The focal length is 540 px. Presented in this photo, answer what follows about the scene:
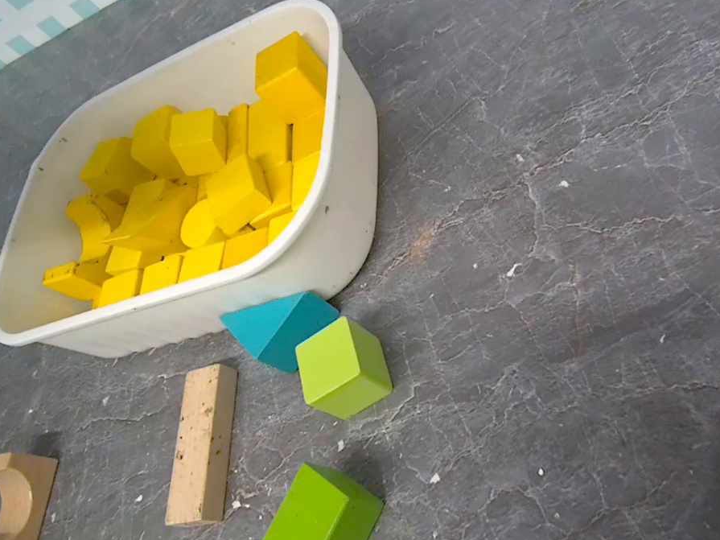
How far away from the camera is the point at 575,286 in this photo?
229mm

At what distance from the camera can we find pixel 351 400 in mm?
252

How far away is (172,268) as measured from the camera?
1.113ft

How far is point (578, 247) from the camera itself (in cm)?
23.6

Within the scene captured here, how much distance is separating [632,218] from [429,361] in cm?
11.2

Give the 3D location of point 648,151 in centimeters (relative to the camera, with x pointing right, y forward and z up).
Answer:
(13.5, 23.6, 5.2)

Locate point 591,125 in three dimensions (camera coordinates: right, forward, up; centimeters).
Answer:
(11.7, 25.8, 6.8)

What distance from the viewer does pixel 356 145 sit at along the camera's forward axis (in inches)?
11.26

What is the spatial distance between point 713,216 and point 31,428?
0.434 metres

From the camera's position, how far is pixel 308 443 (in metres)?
0.274

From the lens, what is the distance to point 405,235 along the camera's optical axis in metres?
0.295

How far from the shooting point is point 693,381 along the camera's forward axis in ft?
0.617

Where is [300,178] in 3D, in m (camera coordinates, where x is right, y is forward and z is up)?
(-0.030, 0.307, 0.046)

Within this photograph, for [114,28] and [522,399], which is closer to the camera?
[522,399]

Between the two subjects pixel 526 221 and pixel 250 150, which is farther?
pixel 250 150

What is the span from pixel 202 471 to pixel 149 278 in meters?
0.119

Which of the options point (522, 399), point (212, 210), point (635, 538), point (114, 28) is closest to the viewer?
point (635, 538)

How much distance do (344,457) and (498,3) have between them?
10.34 inches

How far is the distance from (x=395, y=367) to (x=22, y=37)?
73.5cm

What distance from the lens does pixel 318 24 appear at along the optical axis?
0.309 metres

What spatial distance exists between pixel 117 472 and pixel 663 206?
32.7 cm

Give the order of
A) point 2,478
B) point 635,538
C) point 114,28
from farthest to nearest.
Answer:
point 114,28 > point 2,478 > point 635,538

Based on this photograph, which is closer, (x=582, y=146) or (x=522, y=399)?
(x=522, y=399)
